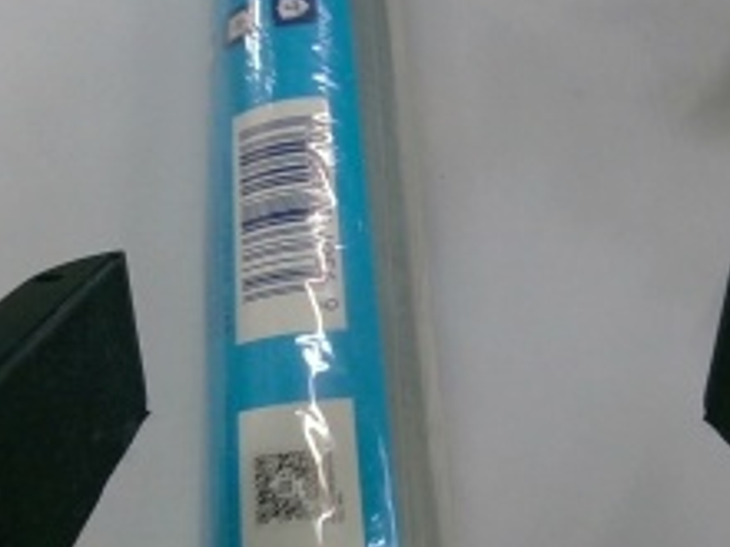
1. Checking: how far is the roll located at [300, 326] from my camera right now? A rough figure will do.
roughly 157 mm
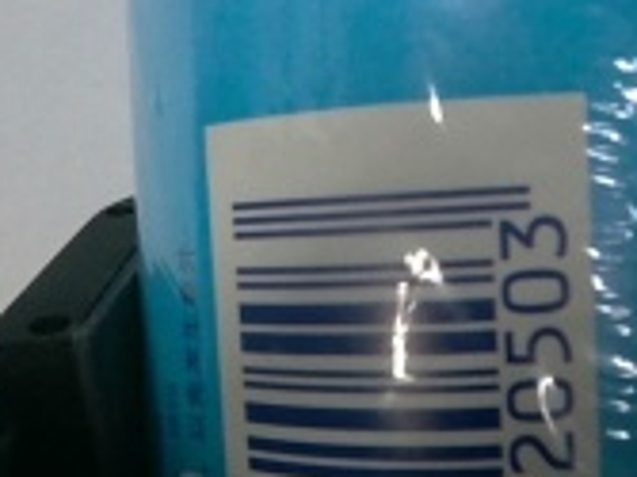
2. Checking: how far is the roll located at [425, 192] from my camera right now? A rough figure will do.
roughly 65 mm
